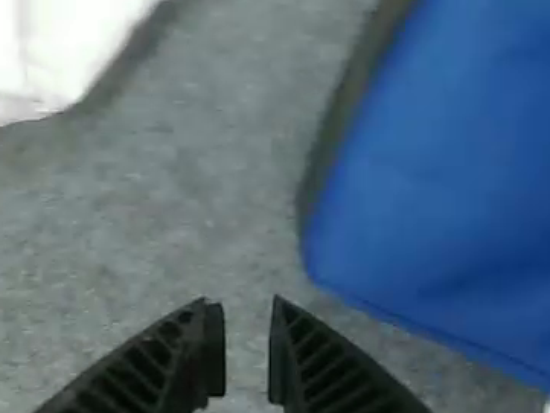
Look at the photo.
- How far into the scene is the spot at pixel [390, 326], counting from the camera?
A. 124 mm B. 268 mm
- B
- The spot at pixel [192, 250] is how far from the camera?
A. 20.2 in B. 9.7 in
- B
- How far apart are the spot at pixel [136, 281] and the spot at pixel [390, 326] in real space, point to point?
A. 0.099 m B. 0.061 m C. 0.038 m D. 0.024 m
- A
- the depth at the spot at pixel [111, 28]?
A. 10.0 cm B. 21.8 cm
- B
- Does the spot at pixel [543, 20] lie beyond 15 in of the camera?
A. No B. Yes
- A
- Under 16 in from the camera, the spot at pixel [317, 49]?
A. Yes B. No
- A
